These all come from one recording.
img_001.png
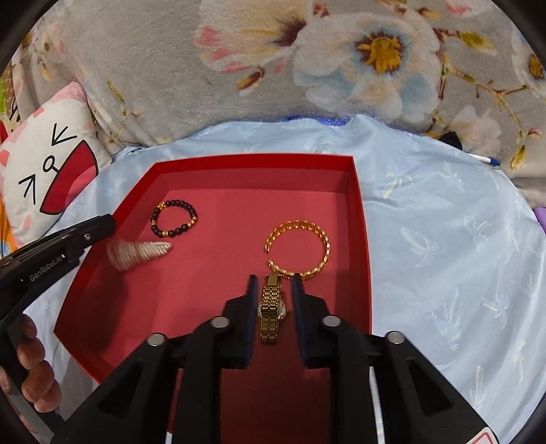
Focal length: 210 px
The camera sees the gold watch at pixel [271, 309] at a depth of 14.2 cm.
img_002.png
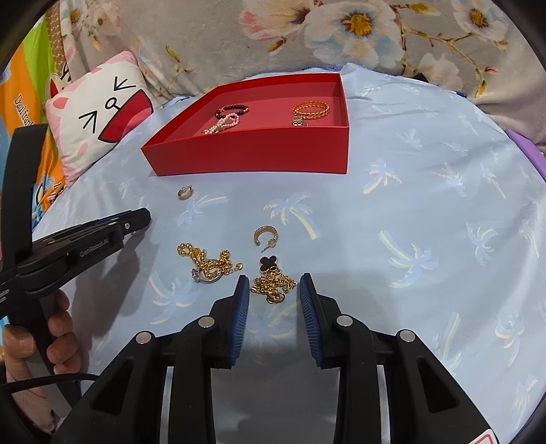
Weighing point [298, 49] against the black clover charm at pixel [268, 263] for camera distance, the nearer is the black clover charm at pixel [268, 263].
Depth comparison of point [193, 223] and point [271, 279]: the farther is point [193, 223].
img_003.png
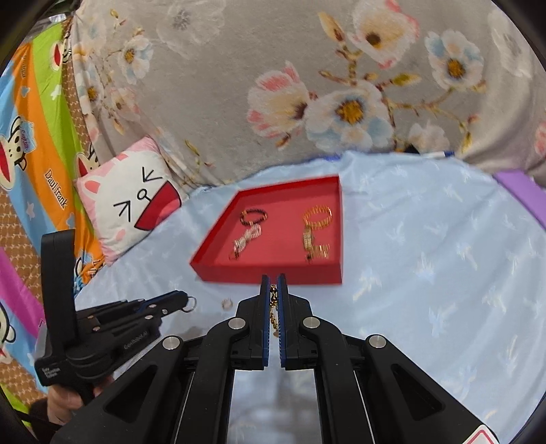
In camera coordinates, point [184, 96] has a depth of 46.6 cm.
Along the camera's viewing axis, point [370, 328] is 20.7 cm out.
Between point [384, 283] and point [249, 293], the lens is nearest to point [384, 283].
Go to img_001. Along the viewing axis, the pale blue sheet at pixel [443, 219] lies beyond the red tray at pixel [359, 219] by 2.4 cm.
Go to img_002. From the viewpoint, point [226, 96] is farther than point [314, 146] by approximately 18.7 cm.
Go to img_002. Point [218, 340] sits 7.0 cm from the camera.
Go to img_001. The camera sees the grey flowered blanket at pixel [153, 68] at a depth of 23.8 cm.
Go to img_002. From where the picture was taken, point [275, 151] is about 18.6 cm away.
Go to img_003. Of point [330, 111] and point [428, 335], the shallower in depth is point [428, 335].
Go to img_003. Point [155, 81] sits 42.8 cm from the camera.
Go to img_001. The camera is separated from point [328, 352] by 6.5 cm.
